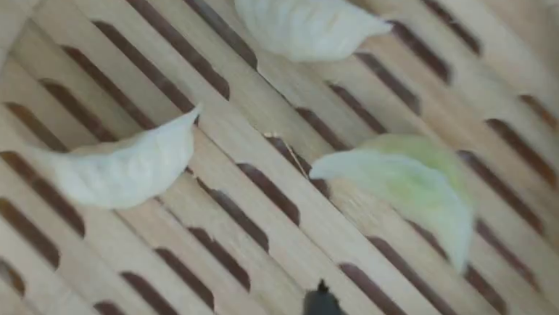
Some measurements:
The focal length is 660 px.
[request] In three-dimensional space, how far apart are the spot at pixel 112,37 and the spot at pixel 209,112 in millimeters?
[reply] 50
[request] distance between the spot at pixel 357,107 and the spot at pixel 217,115 in millimeters?
[reply] 55
[request] Where in the image do you see the green dumpling, and how far from the camera (in millimeters)?
[reply] 407,188, 249 mm
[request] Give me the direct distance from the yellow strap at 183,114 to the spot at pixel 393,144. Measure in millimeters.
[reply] no yellow strap in view
